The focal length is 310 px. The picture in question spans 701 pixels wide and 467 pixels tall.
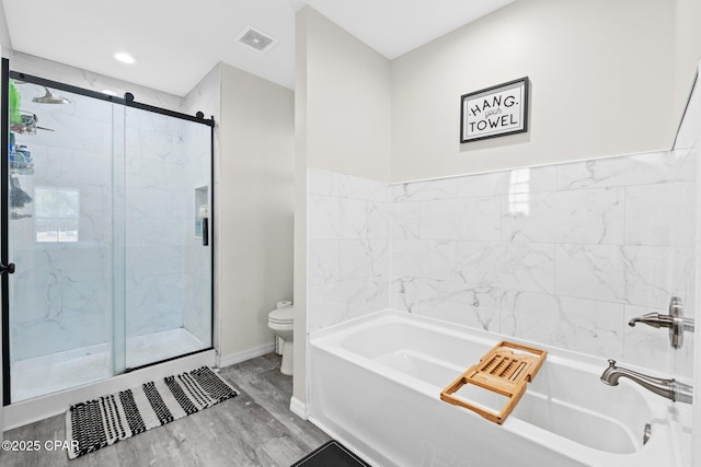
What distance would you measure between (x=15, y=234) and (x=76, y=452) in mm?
1441

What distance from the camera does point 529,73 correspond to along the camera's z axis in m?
1.82

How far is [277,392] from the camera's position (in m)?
2.27

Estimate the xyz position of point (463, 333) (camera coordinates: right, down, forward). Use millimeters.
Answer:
(758, 667, 2070)

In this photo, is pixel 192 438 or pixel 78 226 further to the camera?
pixel 78 226

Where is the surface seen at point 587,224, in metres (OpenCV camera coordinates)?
(1.25, -0.05, 1.63)

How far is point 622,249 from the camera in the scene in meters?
1.53

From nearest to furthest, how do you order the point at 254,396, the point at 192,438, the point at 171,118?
the point at 192,438
the point at 254,396
the point at 171,118

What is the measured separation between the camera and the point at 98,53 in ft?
8.22

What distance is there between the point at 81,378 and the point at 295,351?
1.51 m

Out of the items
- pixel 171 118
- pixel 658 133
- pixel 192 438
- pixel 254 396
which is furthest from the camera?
pixel 171 118

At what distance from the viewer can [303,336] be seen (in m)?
2.00

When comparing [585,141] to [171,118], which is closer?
[585,141]

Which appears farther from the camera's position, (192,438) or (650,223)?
(192,438)

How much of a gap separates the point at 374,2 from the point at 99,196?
237 centimetres

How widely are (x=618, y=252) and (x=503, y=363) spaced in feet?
2.62

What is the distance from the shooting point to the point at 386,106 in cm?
251

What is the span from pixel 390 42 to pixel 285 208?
67.9 inches

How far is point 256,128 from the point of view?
2.90m

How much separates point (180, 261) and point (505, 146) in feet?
9.72

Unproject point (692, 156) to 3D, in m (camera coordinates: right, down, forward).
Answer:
(0.86, -0.19, 0.78)

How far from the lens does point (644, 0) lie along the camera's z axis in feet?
4.86

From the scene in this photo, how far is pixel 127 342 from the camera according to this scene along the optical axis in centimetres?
243
